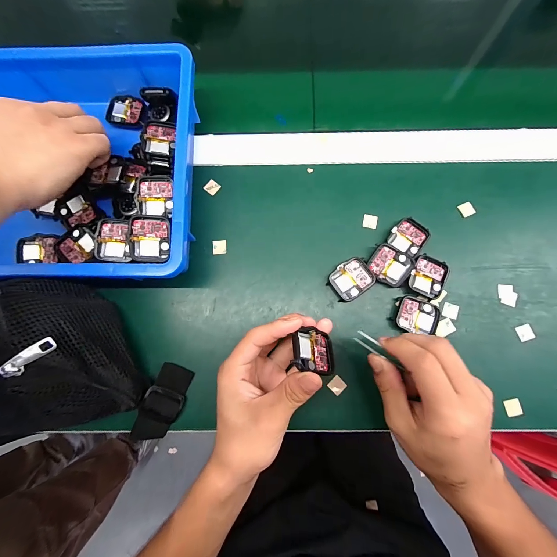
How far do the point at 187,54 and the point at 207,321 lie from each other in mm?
283

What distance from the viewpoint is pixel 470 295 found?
0.305 meters

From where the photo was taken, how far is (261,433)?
21.1cm

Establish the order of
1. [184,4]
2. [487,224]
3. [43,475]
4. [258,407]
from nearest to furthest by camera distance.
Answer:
1. [258,407]
2. [487,224]
3. [43,475]
4. [184,4]

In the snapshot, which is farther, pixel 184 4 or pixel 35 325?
pixel 184 4

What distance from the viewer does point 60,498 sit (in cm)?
52.4

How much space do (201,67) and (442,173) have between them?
3.148 feet

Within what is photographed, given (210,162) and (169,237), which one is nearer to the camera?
(169,237)

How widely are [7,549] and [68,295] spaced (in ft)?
1.528

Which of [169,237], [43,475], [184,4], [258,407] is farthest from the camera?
[184,4]

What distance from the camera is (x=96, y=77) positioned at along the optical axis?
1.074 feet

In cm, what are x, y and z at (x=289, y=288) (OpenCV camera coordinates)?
(1.3, 1.1, 30.7)

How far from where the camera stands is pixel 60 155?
237 mm

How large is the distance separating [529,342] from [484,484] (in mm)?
158

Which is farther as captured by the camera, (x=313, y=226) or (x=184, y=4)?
(x=184, y=4)

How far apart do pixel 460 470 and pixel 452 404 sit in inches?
2.45

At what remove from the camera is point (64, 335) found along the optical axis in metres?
0.238

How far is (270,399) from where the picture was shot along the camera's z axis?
0.219m

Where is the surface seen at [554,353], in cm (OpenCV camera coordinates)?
(29.4, 7.9, 29.1)

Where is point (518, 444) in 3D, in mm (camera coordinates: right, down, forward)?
(665, 458, 758)

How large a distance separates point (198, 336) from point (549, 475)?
3.916 feet

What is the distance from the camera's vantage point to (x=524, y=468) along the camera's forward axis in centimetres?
76.3

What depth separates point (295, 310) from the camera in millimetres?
303
